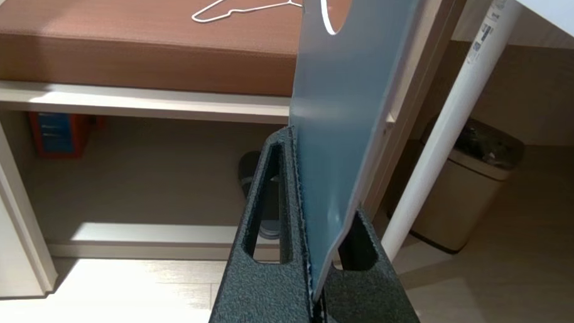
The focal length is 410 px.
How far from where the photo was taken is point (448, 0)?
57.7 centimetres

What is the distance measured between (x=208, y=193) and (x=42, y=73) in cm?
47.1

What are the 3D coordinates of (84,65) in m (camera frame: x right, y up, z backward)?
(-0.333, 0.158, -0.634)

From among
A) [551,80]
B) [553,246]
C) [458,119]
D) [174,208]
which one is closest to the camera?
[458,119]

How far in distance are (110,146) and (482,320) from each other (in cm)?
99.9

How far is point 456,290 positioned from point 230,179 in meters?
0.603

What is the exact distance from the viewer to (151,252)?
0.892m

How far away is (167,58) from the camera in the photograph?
64.5 cm

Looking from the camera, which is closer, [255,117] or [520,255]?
[255,117]

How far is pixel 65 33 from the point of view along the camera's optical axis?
0.605m

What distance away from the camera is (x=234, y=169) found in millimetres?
1063

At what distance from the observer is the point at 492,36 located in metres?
0.525

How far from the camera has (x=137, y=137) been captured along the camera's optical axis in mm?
1090

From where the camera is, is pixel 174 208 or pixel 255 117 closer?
pixel 255 117

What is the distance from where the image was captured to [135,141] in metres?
1.081

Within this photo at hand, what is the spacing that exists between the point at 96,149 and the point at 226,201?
0.385m

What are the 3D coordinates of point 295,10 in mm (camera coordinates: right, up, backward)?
(13, 293, -786)
